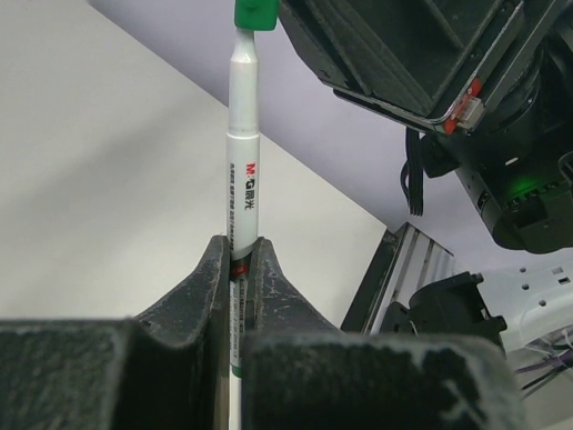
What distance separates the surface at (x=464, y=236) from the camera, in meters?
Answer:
~0.711 m.
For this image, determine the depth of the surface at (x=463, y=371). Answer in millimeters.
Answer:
~34 mm.
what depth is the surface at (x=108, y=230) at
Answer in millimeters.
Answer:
~455 mm.
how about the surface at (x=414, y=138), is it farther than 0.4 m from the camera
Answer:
No.
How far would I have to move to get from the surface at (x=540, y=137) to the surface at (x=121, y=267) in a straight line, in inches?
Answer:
~14.7 in.
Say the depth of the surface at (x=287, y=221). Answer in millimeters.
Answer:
~603 mm.
